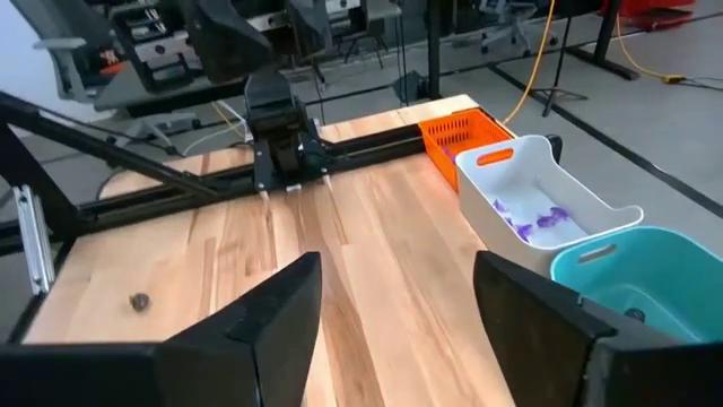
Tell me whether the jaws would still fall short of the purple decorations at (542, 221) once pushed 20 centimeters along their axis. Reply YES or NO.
YES
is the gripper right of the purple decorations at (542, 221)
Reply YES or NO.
NO
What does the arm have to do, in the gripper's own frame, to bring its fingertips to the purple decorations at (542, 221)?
right: 22.3 centimeters, down: 13.9 centimeters, forward: 35.5 centimeters
